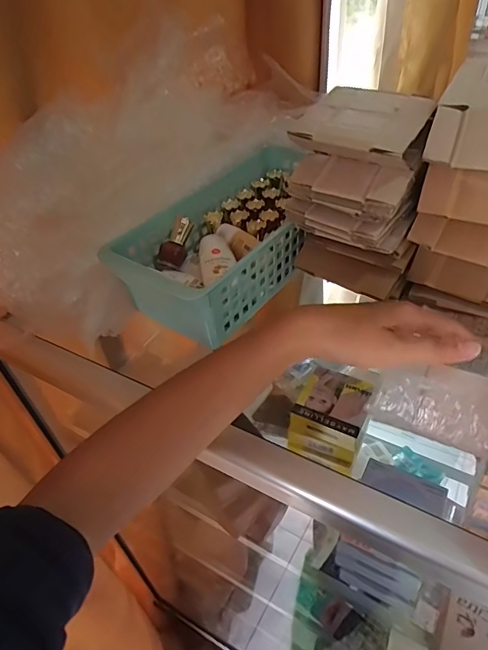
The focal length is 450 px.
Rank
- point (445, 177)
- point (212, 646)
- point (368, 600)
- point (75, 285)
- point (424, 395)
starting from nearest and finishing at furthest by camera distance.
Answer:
point (424, 395)
point (445, 177)
point (75, 285)
point (368, 600)
point (212, 646)

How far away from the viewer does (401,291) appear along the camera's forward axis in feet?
1.450

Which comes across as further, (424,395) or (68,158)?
(68,158)

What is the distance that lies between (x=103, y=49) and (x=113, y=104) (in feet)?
0.196

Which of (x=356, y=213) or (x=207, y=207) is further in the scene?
(x=207, y=207)

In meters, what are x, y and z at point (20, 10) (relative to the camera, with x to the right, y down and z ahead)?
(-0.239, -0.337, 0.478)

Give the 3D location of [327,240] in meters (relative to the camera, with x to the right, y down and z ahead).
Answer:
(0.082, -0.083, 0.438)

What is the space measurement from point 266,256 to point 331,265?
0.065 metres

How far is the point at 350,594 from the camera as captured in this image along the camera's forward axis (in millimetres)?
623

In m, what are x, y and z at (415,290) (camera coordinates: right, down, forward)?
(0.165, -0.033, 0.432)

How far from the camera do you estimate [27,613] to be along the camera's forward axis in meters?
0.248

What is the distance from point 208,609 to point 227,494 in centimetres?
75.2

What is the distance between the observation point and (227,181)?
1.782ft

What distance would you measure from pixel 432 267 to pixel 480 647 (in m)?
0.346

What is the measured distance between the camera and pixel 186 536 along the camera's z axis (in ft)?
3.368

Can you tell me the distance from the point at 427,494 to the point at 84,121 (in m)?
0.563

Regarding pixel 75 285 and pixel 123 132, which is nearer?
pixel 75 285

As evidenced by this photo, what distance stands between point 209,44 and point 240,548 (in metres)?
1.062

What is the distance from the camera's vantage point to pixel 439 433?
0.310 meters

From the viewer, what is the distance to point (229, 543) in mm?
1088

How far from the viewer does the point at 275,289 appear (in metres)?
0.486

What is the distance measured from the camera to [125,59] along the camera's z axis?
0.553 metres

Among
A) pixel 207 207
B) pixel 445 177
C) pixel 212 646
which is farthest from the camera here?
pixel 212 646
